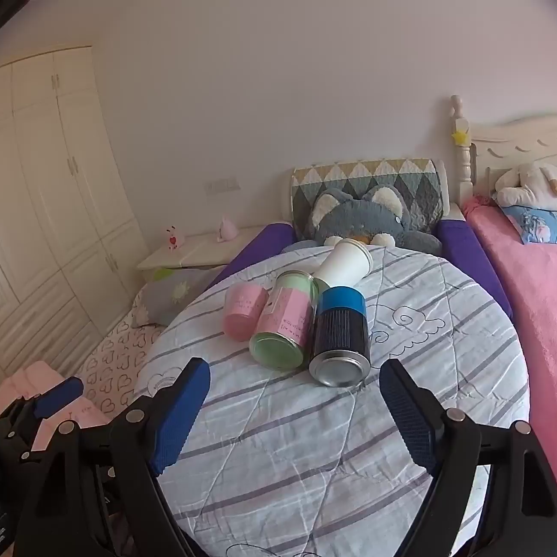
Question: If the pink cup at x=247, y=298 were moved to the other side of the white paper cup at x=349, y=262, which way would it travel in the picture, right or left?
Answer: right

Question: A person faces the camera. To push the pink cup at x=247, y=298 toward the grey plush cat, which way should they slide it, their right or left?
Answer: left

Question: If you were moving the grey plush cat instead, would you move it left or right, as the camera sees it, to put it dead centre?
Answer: left

